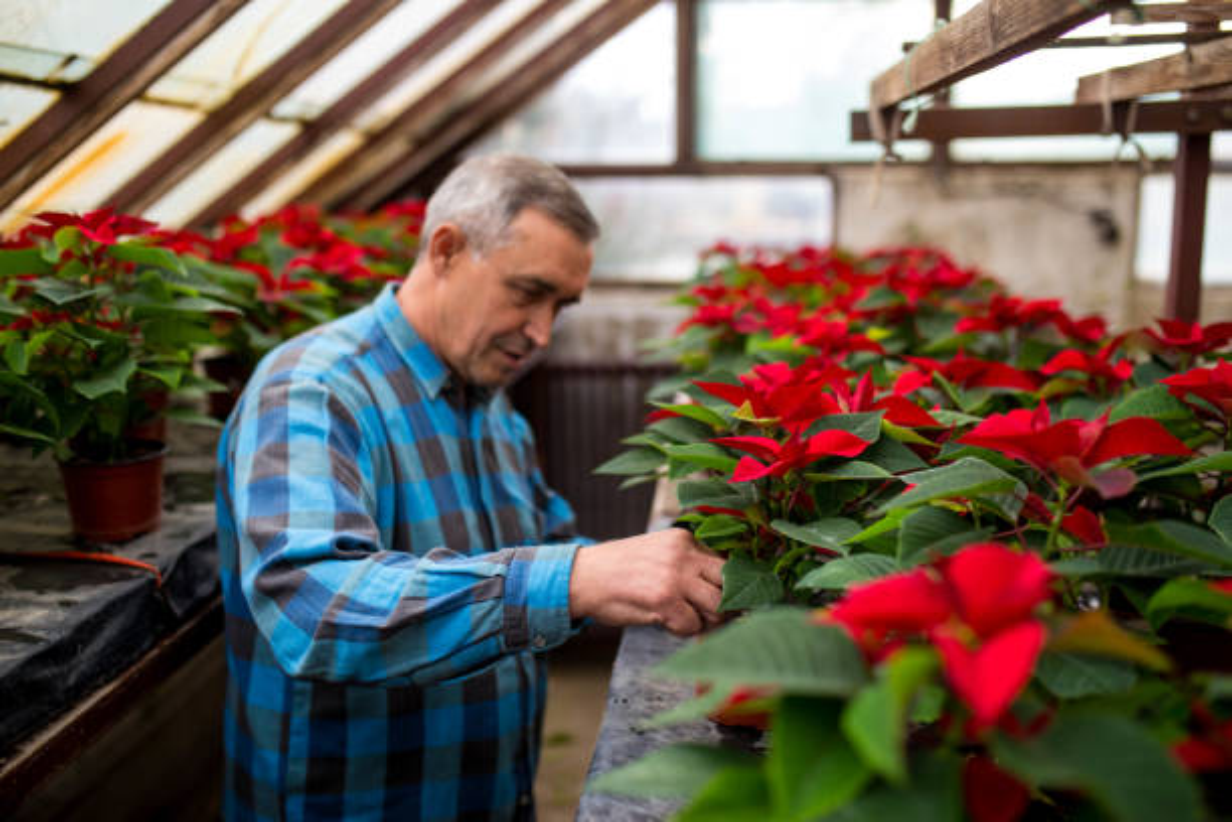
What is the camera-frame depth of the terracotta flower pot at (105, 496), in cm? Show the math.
Opposite edges: (65, 496), (162, 496)
True size parallel to the image plane ≈ 14.0 cm
Apparent size = 162 − 65 = 97 px
Focal length ≈ 930 px
Distance = focal length × true size / apparent size = 930 × 14.0 / 97 = 134.2 cm
